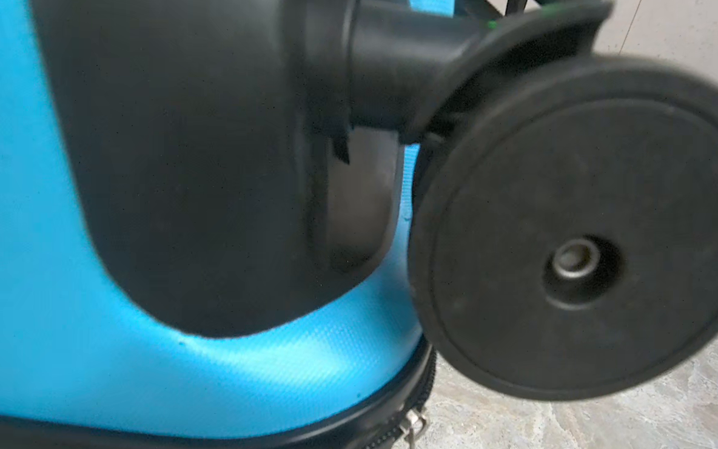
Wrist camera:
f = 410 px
The real-world distance between the wheel seen at [595, 230] and point [199, 300] is approximately 5.9 cm.
The distance from the camera to point [124, 445] is 7.2 cm.
The distance between the lens and the wheel seen at [595, 230] is 5.2 cm.
The actual distance between point [11, 423] and point [145, 35] is close to 6.7 cm.
Measured from the camera, point [145, 35] is 5.4 cm away.
